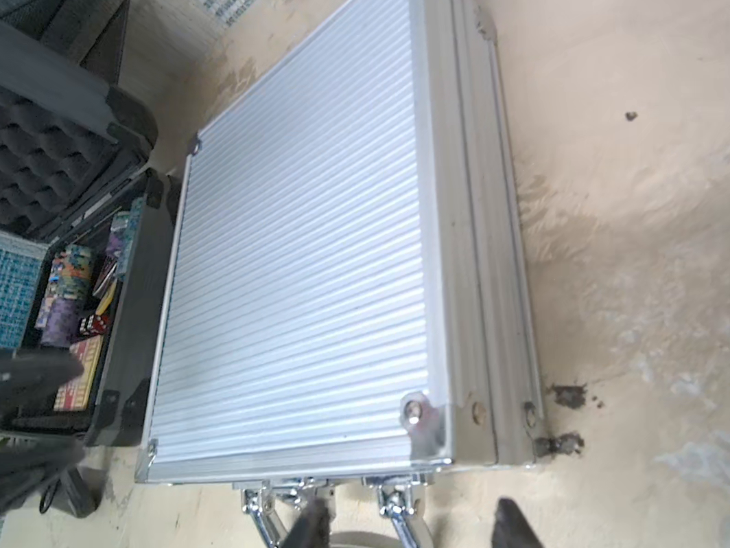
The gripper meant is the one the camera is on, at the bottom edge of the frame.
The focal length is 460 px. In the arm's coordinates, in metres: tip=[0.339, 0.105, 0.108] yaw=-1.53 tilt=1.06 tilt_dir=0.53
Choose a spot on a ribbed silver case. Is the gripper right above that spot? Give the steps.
Ribbed silver case: pixel (346, 351)
Spot straight below the gripper: (586, 515)
Offset right in the picture ≈ -0.060 m
Offset up in the picture ≈ 0.050 m
Picture right, in the arm's axes = (cos(yaw), sin(yaw)) = (cos(-1.53), sin(-1.53)) = (0.041, -0.999)
Picture up, in the arm's axes = (-sin(yaw), cos(yaw)) = (0.999, 0.041)
Move = offset right × picture right + offset up × picture up = -0.060 × (0.041, -0.999) + 0.050 × (0.999, 0.041) = (0.047, 0.062) m
Goal = tip + move = (0.339, 0.105) + (0.047, 0.062) = (0.386, 0.167) m
Distance to move = √(0.047² + 0.062²) = 0.078 m
Lined up (within 0.02 m)? 0.078 ≥ 0.02, so no
